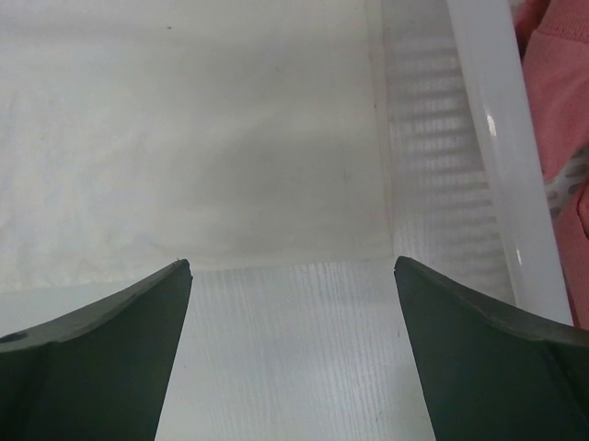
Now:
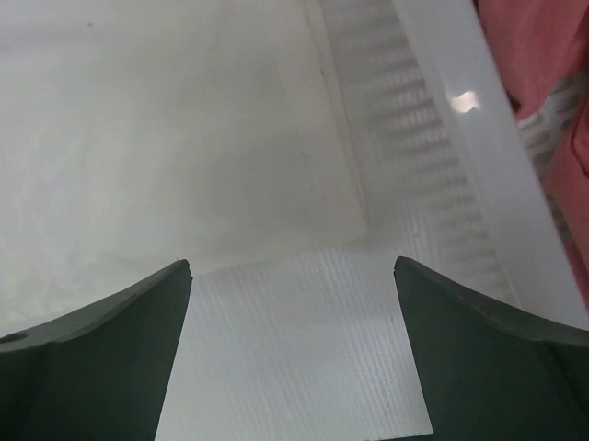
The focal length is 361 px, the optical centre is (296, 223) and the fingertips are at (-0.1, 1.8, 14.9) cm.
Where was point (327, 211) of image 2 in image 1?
[356, 229]
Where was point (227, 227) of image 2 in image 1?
[258, 230]
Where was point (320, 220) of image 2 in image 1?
[348, 235]
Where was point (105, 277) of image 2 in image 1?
[137, 258]
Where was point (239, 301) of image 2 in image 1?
[260, 298]
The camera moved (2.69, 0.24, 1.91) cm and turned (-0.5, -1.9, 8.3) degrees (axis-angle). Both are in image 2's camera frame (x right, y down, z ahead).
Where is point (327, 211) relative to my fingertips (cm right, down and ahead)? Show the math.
Match in image 1: (356, 229)
Lens distortion: small
Corrected for the turn = (356, 229) rotated by (0.5, 1.9, -8.3) degrees = (368, 216)
Parallax in x = 368 - 327 = 41 px
Pixels from centre = 368 - 296 = 72 px
Depth = (focal length * move right - pixels from centre * move ahead) / parallax = (361 * 2.69 - 72 * 1.91) / 41 = (971.09 - 137.52) / 41 = 833.57 / 41 = 20.3 cm
Right of the camera = (x - centre x) * depth / focal length = (327 - 296) * 20.3 / 361 = 1.7 cm
Down from the camera = (y - centre y) * depth / focal length = (211 - 223) * 20.3 / 361 = -0.7 cm
Offset = (right, down, depth) - fingertips = (1.7, -0.7, 20.3) - (-0.1, 1.8, 14.9) = (1.8, -2.5, 5.4) cm
Between the fingers? no
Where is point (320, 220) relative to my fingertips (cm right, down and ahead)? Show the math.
Match in image 1: (348, 235)
Lens distortion: small
Corrected for the turn = (348, 235) rotated by (0.5, 1.9, -8.3) degrees = (361, 223)
Parallax in x = 361 - 320 = 41 px
Pixels from centre = 361 - 296 = 65 px
Depth = (focal length * move right - pixels from centre * move ahead) / parallax = (361 * 2.69 - 65 * 1.91) / 41 = (971.09 - 124.15) / 41 = 846.94 / 41 = 20.7 cm
Right of the camera = (x - centre x) * depth / focal length = (320 - 296) * 20.7 / 361 = 1.4 cm
Down from the camera = (y - centre y) * depth / focal length = (220 - 223) * 20.7 / 361 = -0.2 cm
Offset = (right, down, depth) - fingertips = (1.4, -0.2, 20.7) - (-0.1, 1.8, 14.9) = (1.5, -2.0, 5.8) cm
Between the fingers? no
